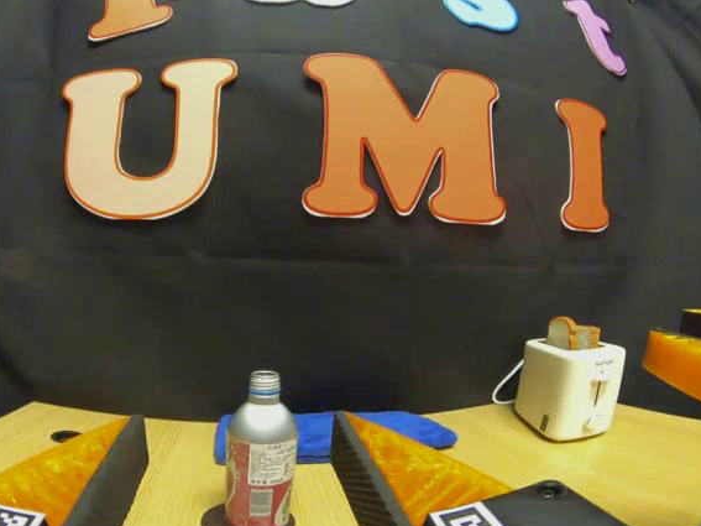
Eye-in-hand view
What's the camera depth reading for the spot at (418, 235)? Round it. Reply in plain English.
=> Approximately 0.64 m.
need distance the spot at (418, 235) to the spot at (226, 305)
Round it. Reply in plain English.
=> Estimated: 0.33 m.
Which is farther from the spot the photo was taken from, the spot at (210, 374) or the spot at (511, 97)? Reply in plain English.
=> It would be the spot at (511, 97).
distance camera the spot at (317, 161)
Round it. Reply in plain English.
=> That's 0.60 m.
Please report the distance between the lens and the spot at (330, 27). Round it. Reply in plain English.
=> Roughly 0.61 m from the viewpoint.
